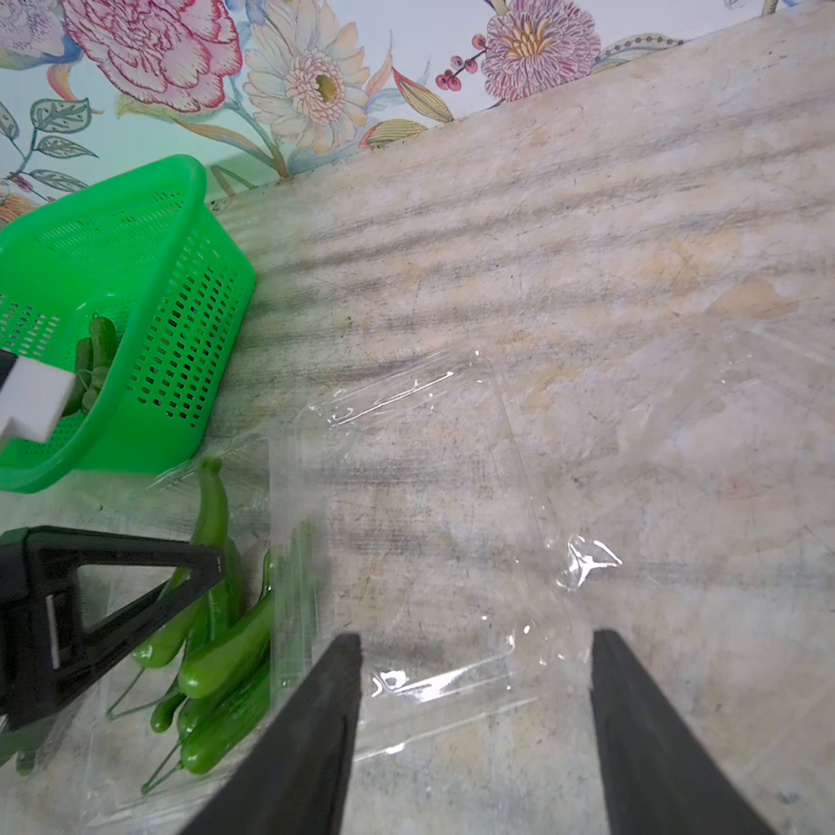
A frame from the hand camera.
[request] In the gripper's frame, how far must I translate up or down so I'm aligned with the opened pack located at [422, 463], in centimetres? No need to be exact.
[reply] Shift 8 centimetres down.
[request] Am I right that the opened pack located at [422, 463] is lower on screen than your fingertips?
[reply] No.
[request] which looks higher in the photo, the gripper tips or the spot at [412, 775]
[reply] The gripper tips are higher in the photo.
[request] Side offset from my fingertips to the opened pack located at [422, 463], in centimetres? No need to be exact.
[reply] Something like 4 centimetres to the left.
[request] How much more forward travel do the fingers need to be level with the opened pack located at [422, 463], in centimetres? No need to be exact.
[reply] That'd be 19 centimetres.
